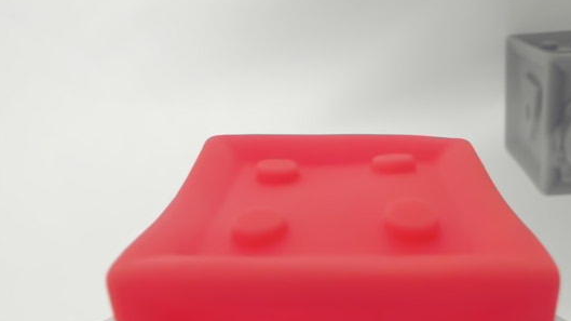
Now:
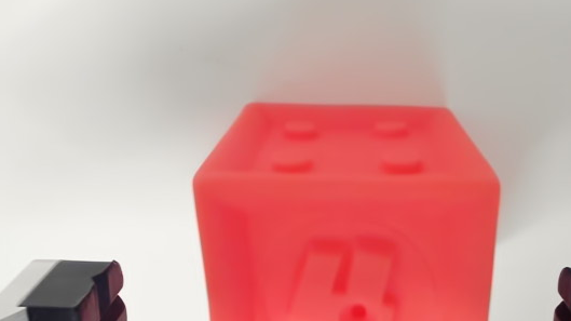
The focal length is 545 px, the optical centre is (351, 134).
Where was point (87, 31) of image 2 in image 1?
out of view
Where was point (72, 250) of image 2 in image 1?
out of view
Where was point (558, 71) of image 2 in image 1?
[215, 45]
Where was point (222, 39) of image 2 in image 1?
[19, 6]
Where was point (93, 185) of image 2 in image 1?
out of view
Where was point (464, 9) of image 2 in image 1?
[159, 3]
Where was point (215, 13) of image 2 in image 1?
out of view
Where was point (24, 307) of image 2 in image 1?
out of view
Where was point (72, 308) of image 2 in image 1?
out of view
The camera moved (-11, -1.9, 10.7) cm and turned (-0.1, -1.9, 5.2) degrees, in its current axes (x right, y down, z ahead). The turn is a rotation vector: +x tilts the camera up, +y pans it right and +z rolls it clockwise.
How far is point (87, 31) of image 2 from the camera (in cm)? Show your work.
Same point in image 1: out of view, so can't triangulate
Estimated depth ≈ 14.0 cm
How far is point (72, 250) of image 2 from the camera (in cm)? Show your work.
Same point in image 1: out of view, so can't triangulate
Estimated depth ≈ 16.0 cm
